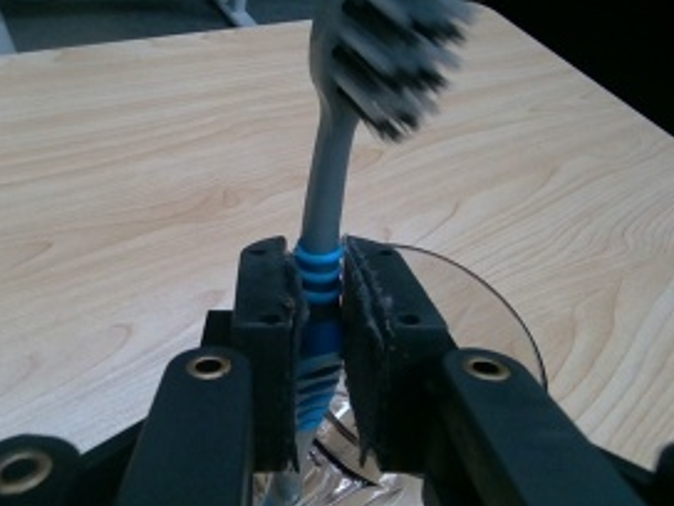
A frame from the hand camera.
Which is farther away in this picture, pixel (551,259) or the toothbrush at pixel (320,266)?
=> Pixel (551,259)
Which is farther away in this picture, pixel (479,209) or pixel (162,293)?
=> Pixel (479,209)
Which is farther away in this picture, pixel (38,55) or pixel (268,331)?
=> Pixel (38,55)
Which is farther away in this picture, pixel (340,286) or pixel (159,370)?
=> Pixel (159,370)
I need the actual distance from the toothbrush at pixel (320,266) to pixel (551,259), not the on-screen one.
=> 30.1 cm
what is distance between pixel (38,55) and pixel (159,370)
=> 25.7 cm
